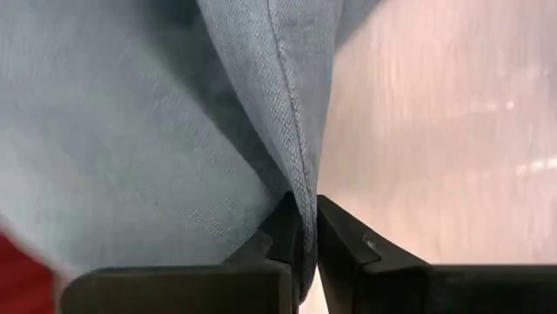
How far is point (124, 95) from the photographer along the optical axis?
16.8 cm

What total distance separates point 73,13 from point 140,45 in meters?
0.042

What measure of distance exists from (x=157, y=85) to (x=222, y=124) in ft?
0.152

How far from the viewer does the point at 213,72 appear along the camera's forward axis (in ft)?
0.550

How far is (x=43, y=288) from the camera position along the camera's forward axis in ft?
0.993

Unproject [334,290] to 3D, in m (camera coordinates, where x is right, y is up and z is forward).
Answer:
(0.014, -0.035, 0.075)

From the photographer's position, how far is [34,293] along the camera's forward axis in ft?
0.977

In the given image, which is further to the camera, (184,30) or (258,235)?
(184,30)

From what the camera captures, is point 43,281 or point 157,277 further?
point 43,281

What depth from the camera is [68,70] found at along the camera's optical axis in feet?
0.540

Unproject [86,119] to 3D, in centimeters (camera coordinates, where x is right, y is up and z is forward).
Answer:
(-11.4, 2.4, 16.4)

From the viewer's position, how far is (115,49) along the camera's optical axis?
0.554ft

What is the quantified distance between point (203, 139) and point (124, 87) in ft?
0.191

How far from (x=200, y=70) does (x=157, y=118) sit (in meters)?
0.038

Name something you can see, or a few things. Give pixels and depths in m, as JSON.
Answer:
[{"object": "garment", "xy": [131, 140], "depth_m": 0.165}]

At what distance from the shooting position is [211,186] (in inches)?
6.28

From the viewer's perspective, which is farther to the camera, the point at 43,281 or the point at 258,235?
the point at 43,281

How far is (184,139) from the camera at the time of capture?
0.541 ft
